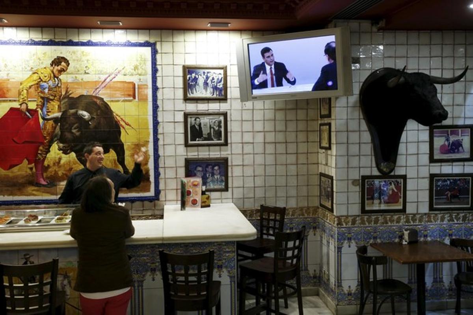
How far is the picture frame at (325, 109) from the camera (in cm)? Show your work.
Endpoints: (325, 97), (325, 118)
True size ≈ 24.3 cm
Apparent size = 118 − 97 = 21 px
Focal length ≈ 500 px
Depth = focal length × true size / apparent size = 500 × 24.3 / 21 = 578.6 cm
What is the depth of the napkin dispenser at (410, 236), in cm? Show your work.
Endpoints: (410, 228), (410, 243)
True size ≈ 17.1 cm
Apparent size = 243 − 228 = 15 px
Depth = focal length × true size / apparent size = 500 × 17.1 / 15 = 570.0 cm
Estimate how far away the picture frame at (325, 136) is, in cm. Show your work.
Endpoints: (325, 122), (325, 149)
True size ≈ 32.0 cm
Apparent size = 149 − 122 = 27 px
Depth = focal length × true size / apparent size = 500 × 32.0 / 27 = 592.6 cm
